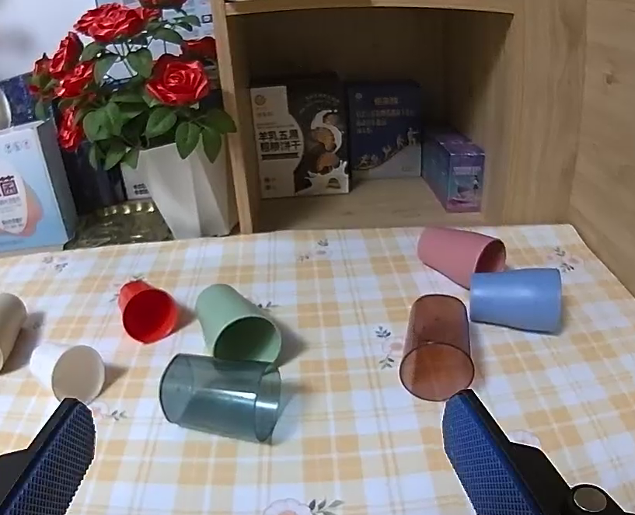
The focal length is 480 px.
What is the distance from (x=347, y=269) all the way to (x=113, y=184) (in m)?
0.581

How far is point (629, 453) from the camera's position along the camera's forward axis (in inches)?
13.76

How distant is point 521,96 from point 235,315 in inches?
20.84

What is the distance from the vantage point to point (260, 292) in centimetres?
60.5

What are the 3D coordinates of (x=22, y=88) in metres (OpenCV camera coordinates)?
(-0.566, -0.341, 0.772)

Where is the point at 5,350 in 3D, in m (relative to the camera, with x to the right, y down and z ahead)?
(-0.358, 0.106, 0.463)

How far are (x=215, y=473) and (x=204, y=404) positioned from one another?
61 mm

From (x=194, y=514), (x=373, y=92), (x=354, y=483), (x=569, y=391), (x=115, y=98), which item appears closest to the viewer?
(x=194, y=514)

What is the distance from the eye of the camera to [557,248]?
2.227 feet

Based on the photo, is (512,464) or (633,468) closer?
(512,464)

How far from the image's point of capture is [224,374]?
382mm

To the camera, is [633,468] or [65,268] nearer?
[633,468]

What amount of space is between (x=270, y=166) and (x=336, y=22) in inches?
13.22

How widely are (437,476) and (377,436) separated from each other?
67mm

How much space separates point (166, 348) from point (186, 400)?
0.147m

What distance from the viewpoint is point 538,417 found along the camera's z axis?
402 mm

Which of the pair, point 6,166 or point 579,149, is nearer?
point 579,149

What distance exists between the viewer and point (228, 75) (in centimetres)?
61.3

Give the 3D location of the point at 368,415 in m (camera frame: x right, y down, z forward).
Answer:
(0.049, 0.144, 0.422)

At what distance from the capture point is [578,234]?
71.3cm

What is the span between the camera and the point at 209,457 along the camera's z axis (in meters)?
0.382

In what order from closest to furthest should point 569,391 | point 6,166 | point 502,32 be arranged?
point 569,391 < point 502,32 < point 6,166

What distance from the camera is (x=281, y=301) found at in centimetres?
58.8
